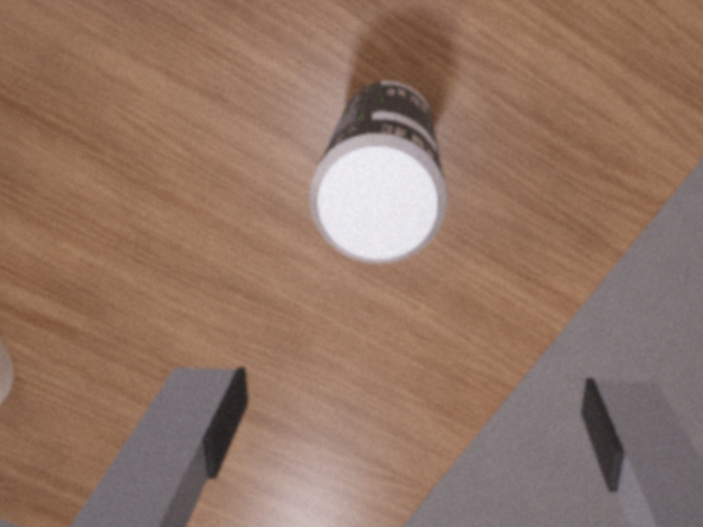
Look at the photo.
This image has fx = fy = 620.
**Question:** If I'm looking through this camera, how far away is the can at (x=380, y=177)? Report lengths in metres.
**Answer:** About 0.229 m.

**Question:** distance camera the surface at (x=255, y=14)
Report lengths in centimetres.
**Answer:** About 33.4 cm.

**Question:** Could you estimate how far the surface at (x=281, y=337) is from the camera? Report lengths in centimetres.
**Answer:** About 42.2 cm.

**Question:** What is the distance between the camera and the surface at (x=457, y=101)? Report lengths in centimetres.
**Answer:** About 34.4 cm.

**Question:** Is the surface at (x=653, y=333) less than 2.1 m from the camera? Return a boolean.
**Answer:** True

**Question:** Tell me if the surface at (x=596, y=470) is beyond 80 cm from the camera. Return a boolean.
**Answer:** True

